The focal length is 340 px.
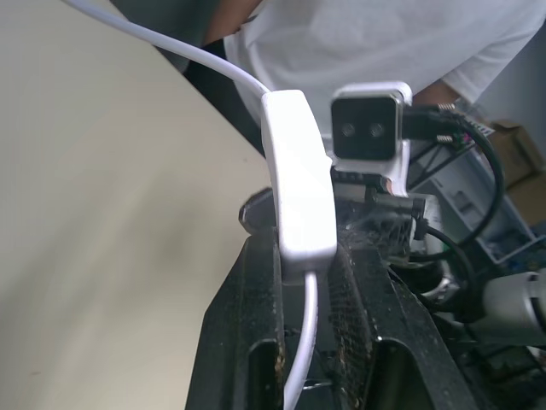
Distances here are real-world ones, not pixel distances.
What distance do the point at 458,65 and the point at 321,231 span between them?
0.635 m

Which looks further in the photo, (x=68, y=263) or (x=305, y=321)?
(x=68, y=263)

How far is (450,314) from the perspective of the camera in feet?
1.007

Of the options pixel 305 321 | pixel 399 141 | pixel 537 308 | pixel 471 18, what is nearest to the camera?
pixel 305 321

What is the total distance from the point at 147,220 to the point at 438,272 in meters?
0.259

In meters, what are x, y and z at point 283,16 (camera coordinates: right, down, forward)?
(0.019, -0.333, 0.586)

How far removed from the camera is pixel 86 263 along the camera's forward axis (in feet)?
0.782

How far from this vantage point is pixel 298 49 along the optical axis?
59.2cm

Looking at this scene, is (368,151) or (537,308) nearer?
(368,151)

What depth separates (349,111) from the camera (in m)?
0.200

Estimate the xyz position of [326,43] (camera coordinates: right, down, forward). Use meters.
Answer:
(0.090, -0.278, 0.568)

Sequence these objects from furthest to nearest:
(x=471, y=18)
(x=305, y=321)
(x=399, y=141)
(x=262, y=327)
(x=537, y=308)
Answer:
(x=471, y=18) → (x=537, y=308) → (x=399, y=141) → (x=305, y=321) → (x=262, y=327)

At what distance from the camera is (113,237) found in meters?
0.272

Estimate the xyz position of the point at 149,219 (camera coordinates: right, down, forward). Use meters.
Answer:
(-0.117, 0.013, 0.318)

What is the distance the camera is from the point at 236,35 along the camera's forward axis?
0.648 meters

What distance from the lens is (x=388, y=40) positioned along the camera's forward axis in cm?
55.2

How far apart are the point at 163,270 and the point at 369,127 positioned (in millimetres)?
208

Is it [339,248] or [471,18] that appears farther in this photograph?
[471,18]

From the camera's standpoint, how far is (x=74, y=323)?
206mm

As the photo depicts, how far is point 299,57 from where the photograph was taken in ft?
1.967

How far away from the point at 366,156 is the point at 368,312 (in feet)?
0.515

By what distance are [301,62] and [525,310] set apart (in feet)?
1.642

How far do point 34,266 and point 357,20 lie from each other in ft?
1.828
